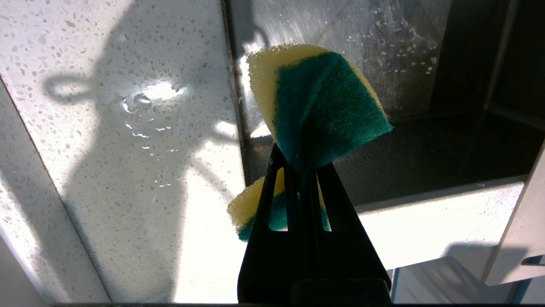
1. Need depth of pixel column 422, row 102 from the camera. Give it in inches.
Its depth is about 19.8 inches.
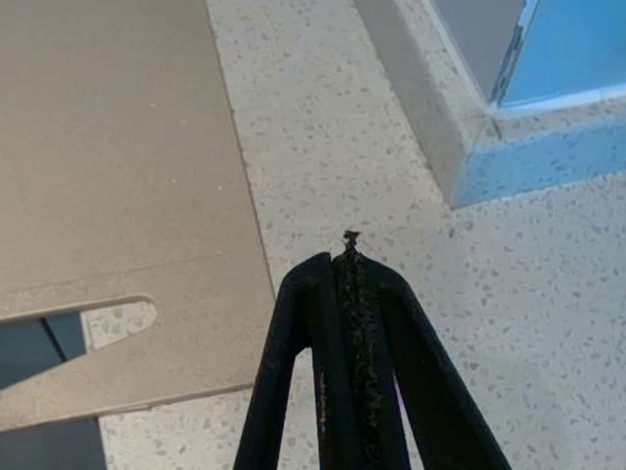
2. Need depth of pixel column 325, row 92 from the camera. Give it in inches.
Its depth is about 15.8 inches.
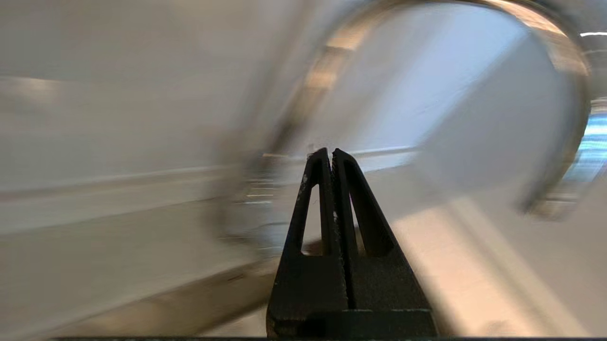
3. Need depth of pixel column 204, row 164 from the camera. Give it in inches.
Its depth is about 14.3 inches.
